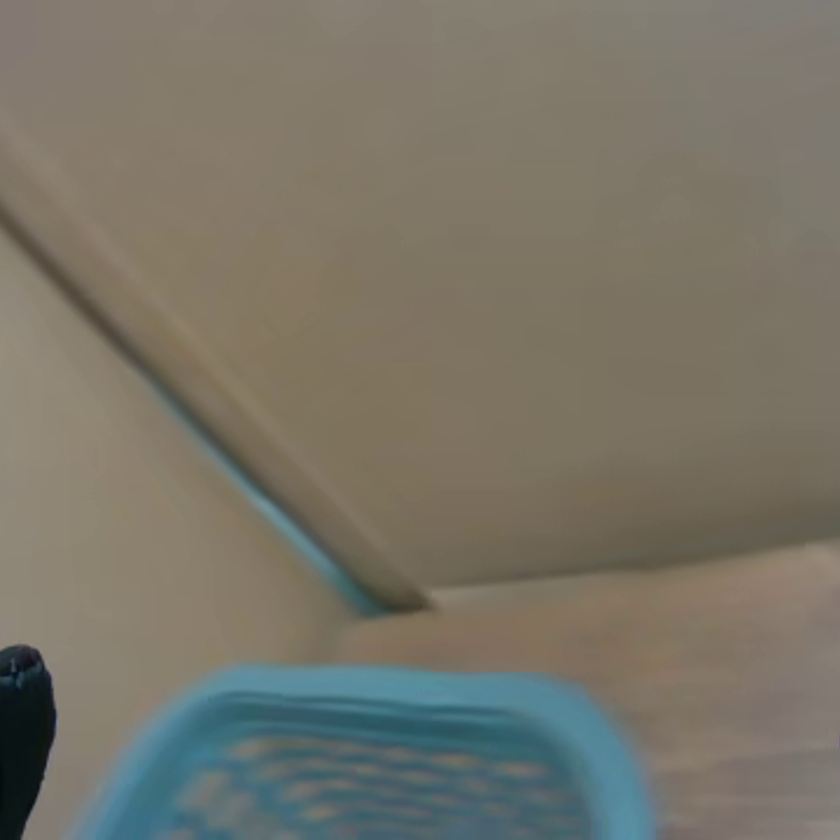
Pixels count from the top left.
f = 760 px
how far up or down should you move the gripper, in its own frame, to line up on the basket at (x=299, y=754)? Down 26.4 cm
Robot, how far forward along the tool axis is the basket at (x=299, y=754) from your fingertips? 21.2 cm
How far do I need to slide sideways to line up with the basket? Left 7.2 cm
